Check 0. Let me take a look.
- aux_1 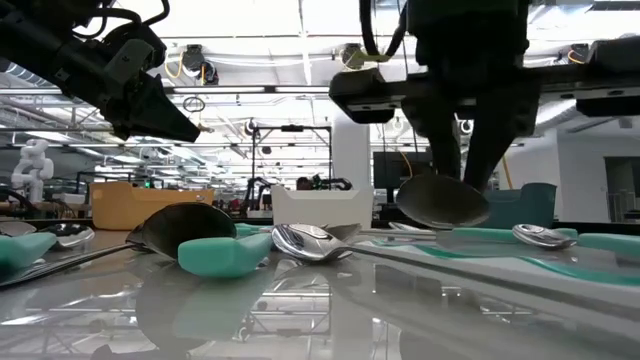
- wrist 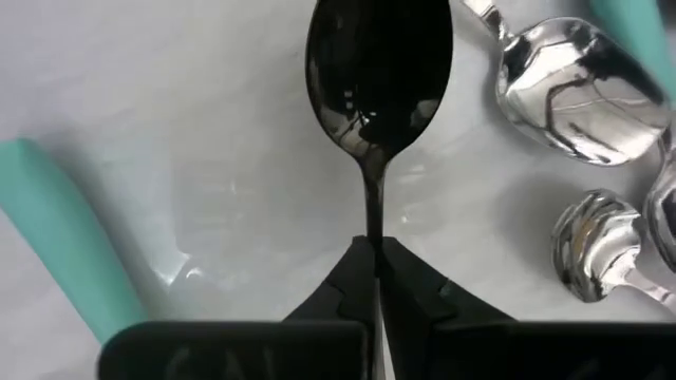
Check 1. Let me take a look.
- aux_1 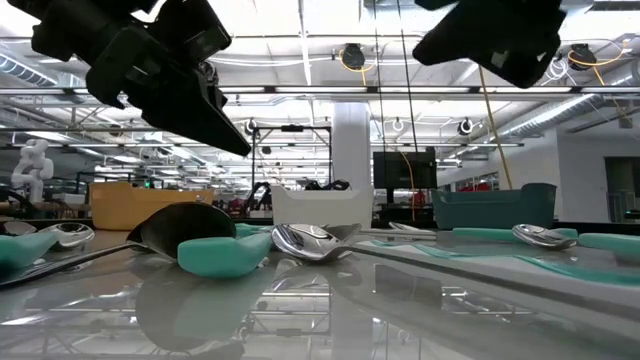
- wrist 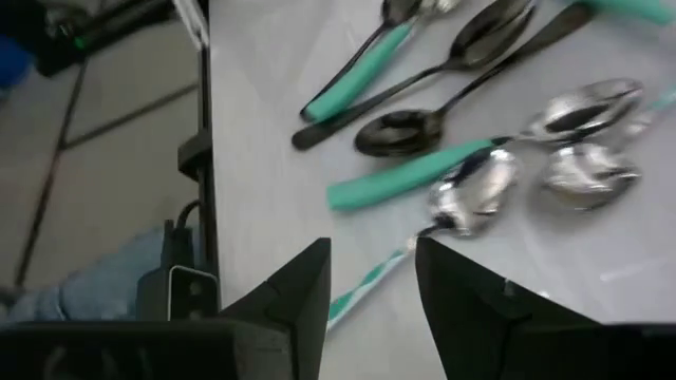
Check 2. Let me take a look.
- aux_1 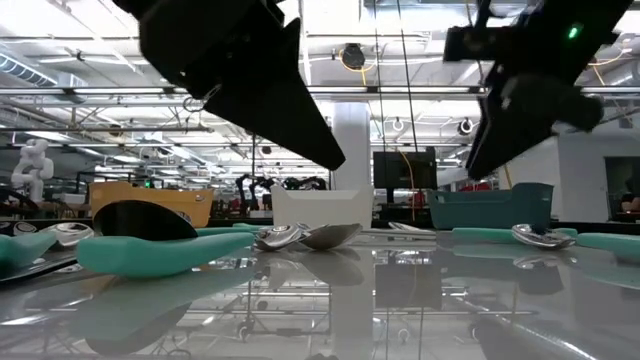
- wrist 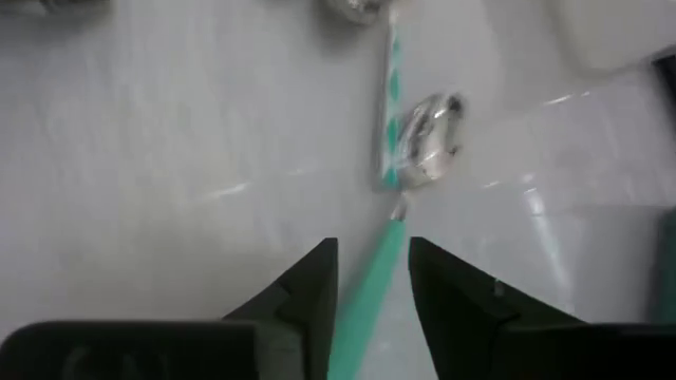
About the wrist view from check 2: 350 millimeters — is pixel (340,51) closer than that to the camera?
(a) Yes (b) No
a
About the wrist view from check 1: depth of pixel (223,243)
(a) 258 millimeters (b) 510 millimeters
a
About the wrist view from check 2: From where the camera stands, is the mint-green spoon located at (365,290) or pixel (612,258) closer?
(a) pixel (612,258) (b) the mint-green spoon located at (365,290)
b
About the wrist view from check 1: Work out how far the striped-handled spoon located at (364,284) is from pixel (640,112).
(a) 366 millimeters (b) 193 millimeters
b
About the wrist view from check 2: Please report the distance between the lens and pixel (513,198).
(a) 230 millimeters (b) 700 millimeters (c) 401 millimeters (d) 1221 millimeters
a
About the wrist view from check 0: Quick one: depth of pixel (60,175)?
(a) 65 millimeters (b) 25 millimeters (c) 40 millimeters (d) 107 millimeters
d
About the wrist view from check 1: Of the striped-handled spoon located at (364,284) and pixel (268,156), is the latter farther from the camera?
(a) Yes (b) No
a
